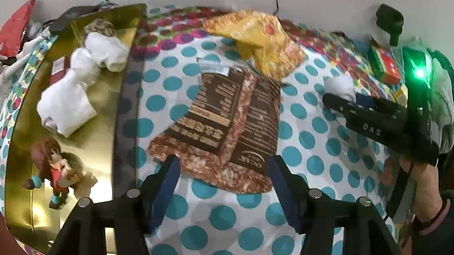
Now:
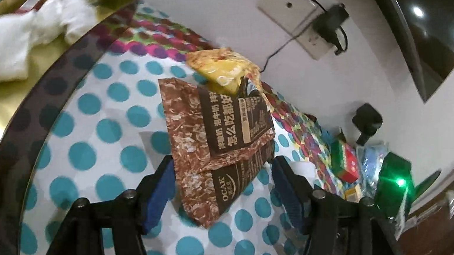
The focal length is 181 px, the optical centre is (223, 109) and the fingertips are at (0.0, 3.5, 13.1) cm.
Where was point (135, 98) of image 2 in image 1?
[187, 81]
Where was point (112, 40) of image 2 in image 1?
[143, 49]
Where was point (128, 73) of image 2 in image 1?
[171, 66]
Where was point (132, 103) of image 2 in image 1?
[187, 85]
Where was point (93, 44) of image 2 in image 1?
[131, 61]
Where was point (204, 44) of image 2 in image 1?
[218, 12]
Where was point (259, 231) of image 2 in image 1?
[322, 145]
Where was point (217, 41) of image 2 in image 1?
[226, 4]
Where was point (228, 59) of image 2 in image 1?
[245, 17]
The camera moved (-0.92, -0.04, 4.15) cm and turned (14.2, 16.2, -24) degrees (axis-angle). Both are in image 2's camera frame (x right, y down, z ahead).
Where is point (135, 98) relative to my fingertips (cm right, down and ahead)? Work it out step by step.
Same point in image 1: (187, 81)
Lens distortion: small
Corrected for the turn = (187, 81) rotated by (-14.2, -16.2, 24) degrees = (138, 100)
Disparity in x = 138 − 135 = 3 px, too small to triangulate
Estimated depth ≈ 16.9 cm
Right of the camera ≈ -9.0 cm
Down from the camera ≈ -1.1 cm
From the fingertips = (right, down, depth) − fingertips = (-9.0, -1.1, 16.9) − (0.0, 3.5, 13.1) = (-9.0, -4.6, 3.8) cm
Between the fingers? no
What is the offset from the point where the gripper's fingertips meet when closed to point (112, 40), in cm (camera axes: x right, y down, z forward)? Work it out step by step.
Same point in image 1: (143, 49)
Lens distortion: too large to triangulate
Estimated depth ≈ 17.8 cm
Right of the camera ≈ -13.6 cm
Down from the camera ≈ -8.4 cm
From the fingertips = (right, down, depth) − fingertips = (-13.6, -8.4, 17.8) − (0.0, 3.5, 13.1) = (-13.6, -11.9, 4.7) cm
Between the fingers? no
